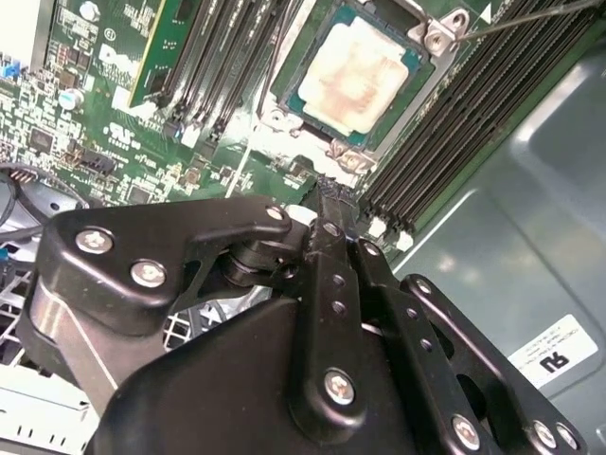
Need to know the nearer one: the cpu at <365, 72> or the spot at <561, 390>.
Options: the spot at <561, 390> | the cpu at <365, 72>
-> the spot at <561, 390>
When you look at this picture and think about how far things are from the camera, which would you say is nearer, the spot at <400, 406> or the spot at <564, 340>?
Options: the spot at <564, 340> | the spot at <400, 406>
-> the spot at <400, 406>
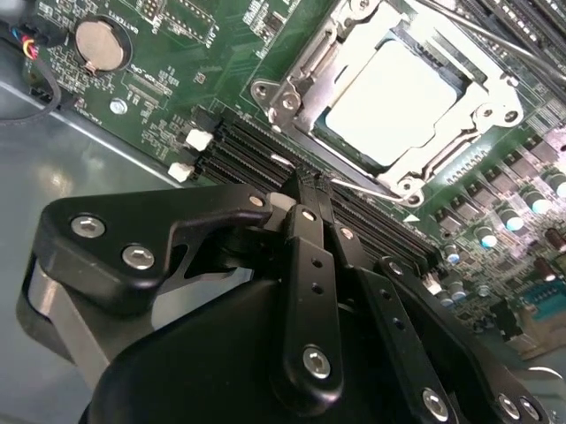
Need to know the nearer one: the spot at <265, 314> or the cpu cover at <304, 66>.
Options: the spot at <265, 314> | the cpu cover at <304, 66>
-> the spot at <265, 314>
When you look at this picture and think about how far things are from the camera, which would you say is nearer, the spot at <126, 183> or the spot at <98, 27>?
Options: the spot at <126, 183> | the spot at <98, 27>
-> the spot at <98, 27>
